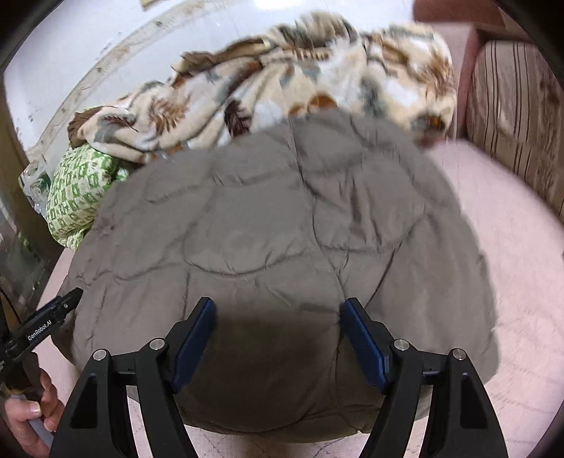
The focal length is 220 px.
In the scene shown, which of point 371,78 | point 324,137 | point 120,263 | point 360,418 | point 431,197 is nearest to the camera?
point 360,418

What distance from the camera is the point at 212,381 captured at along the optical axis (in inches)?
3.76

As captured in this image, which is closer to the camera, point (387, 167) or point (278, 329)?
point (278, 329)

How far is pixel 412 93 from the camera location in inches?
11.74

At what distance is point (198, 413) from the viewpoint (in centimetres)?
8.7

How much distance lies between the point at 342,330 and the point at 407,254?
0.199ft

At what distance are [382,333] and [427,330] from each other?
33 mm

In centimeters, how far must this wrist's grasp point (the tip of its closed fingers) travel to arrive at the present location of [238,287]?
2.7

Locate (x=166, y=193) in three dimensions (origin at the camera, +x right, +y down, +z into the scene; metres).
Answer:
(-0.120, -0.054, 0.208)

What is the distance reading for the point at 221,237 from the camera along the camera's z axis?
15.4cm

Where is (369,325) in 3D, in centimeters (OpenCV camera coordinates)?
(4.0, 3.6, 8.5)

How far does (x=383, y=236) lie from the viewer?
13.1 centimetres

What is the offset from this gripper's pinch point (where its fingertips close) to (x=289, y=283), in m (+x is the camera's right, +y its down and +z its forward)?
(0.006, -0.012, -0.001)

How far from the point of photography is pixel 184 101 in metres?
0.395

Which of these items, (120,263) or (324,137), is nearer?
(120,263)

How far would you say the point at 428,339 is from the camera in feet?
0.266

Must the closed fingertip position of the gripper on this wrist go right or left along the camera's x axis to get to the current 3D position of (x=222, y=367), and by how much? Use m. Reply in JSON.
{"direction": "left", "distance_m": 0.031}

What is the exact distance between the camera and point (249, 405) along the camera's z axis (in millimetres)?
87

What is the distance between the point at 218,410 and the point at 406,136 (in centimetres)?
28.8

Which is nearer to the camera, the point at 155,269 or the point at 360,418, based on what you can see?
the point at 360,418

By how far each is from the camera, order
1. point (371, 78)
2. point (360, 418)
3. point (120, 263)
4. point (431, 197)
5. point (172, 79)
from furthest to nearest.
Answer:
point (172, 79) → point (371, 78) → point (120, 263) → point (431, 197) → point (360, 418)

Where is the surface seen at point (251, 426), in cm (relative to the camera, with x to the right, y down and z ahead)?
(-1.4, 9.5, 8.2)

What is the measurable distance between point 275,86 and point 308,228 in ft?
1.157

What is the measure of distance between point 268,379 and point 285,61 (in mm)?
525

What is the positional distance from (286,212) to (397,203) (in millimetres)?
84

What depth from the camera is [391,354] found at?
6.6cm

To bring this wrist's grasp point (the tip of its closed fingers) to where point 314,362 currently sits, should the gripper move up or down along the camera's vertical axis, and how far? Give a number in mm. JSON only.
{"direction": "down", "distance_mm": 25}
